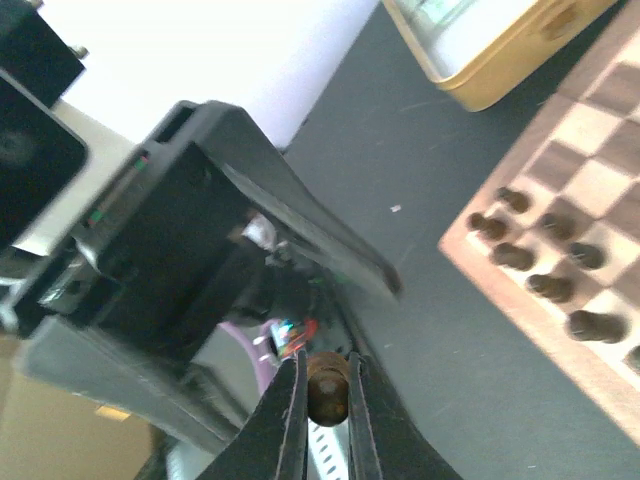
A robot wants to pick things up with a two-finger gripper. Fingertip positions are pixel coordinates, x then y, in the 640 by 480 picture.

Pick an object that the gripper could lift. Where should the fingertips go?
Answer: [[495, 184], [542, 220]]

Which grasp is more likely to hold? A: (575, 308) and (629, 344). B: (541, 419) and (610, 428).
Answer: A

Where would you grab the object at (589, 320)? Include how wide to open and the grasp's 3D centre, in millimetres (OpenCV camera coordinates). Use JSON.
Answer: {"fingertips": [[592, 361], [602, 296]], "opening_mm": 36, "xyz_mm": [155, 48, 213]}

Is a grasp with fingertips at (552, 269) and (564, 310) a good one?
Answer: Yes

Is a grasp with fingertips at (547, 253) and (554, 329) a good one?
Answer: No

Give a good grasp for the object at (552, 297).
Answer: [[541, 308], [570, 271]]

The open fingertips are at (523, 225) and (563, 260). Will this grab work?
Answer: No

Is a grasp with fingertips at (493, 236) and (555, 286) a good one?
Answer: No

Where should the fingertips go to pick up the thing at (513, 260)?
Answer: [[499, 276], [542, 242]]

